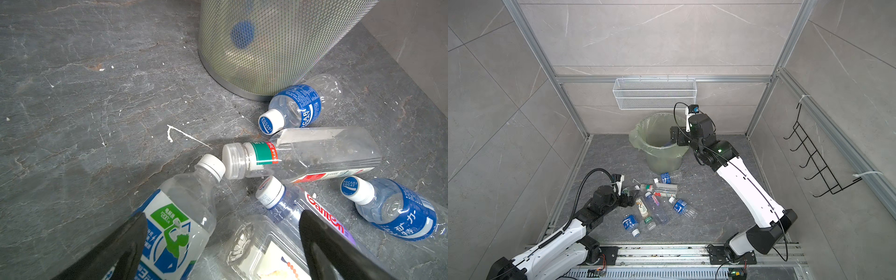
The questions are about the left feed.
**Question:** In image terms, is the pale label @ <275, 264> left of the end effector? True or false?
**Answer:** False

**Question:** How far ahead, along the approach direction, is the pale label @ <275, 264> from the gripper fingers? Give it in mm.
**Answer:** 6

